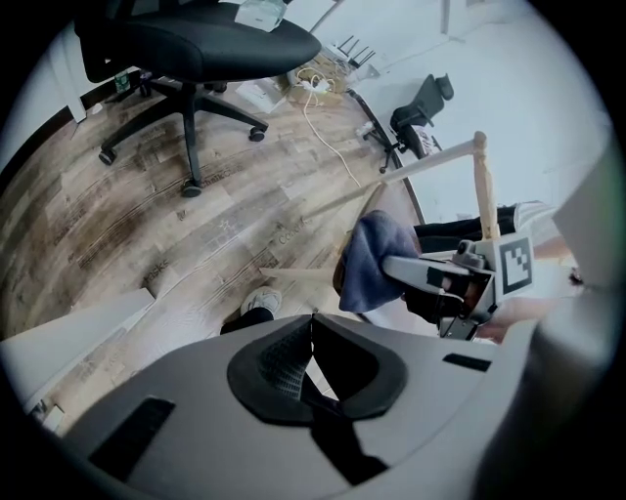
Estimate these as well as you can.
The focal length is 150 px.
I'd like the distance from the camera to point (367, 138). Report lengths in meters. Digits only.
1.265

How far are point (237, 214) and point (367, 138) from each other? Report lengths in meters. Digits only.
1.507

Say the depth of point (255, 144). Report lengths in meters. Digits only.
0.582

Point (369, 144) is how far from the camera? Report lengths in meters. Digits only.
1.314

Who is nearer to the camera, point (424, 220) or point (266, 173)?
point (266, 173)

Looking at this photo, what's the depth of point (237, 214)? Report lengths in meters. Digits only.
0.515

Compute the depth of point (295, 212) in camera coordinates. Report lengths in meters. Digits only.
0.672

Straight-line distance, point (424, 220) to point (255, 144)? Report lengths in meters. Digits only.
2.413

